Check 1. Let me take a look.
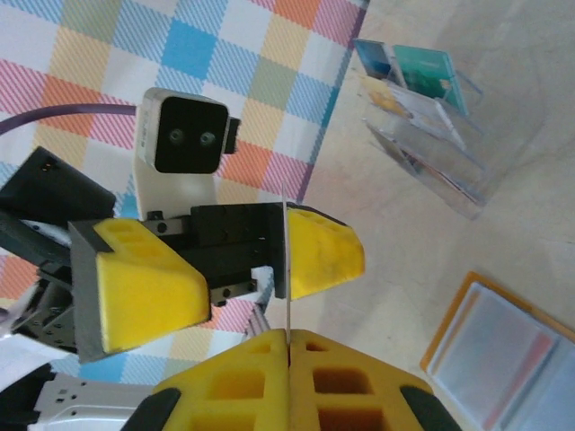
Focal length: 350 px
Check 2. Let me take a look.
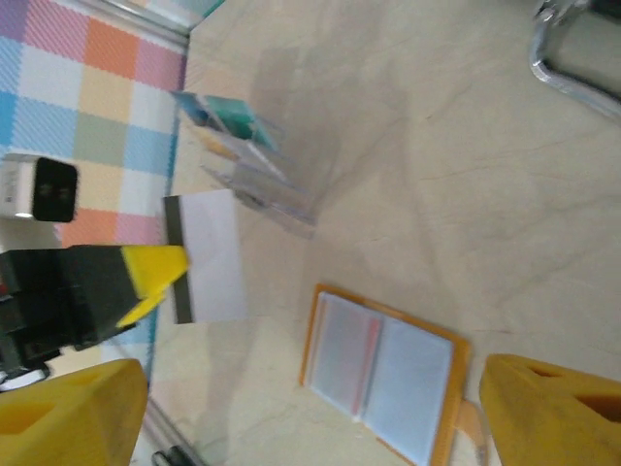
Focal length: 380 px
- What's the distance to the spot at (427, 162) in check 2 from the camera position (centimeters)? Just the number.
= 30.0
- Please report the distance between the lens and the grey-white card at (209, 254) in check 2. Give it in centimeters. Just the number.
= 24.9
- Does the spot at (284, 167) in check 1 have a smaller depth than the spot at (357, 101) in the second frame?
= No
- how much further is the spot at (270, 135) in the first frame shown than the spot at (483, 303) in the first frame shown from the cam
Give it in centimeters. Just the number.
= 47.5
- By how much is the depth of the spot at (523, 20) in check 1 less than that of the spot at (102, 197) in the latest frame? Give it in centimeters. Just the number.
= 39.1
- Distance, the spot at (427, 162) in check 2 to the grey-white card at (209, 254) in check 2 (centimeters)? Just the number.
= 18.1
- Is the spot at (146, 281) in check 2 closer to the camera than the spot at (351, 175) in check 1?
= Yes
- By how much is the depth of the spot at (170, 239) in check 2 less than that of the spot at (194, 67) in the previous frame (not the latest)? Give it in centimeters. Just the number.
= 43.9
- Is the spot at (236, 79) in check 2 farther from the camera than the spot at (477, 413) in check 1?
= Yes
